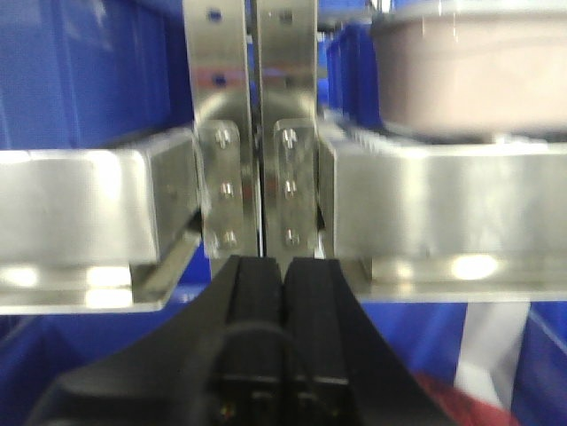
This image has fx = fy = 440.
1. Has the spot at (x=163, y=327) got more than 5.1 cm of space between it and the camera? Return a boolean.
True
2. Tell me how far into the scene the spot at (x=233, y=184) sits, measured from the camera. Reply in plain English.
In this image, the depth of the spot at (x=233, y=184) is roughly 39.0 cm.
3. How much distance separates the camera from the spot at (x=178, y=109)? Reply in plain English.
Looking through the camera, the spot at (x=178, y=109) is about 70.0 cm away.
4. Depth estimate for the spot at (x=53, y=216), please. Reply in plain English.
The spot at (x=53, y=216) appears at a camera distance of 26.0 cm.
5. how far behind the spot at (x=500, y=291), depth-wise, is the spot at (x=308, y=145)? Reply in plain English.
Subtracting the depth of the spot at (x=500, y=291) from that of the spot at (x=308, y=145) gives 8.4 cm.
6. how far apart the spot at (x=178, y=109) and the spot at (x=163, y=327)
Reply in plain English.
Measured in 3D, the distance from the spot at (x=178, y=109) to the spot at (x=163, y=327) is 65.2 cm.
7. I want to know how far the spot at (x=374, y=381) is from the camera. Reply in plain English.
Relative to the camera, the spot at (x=374, y=381) sits at a depth of 6.7 cm.
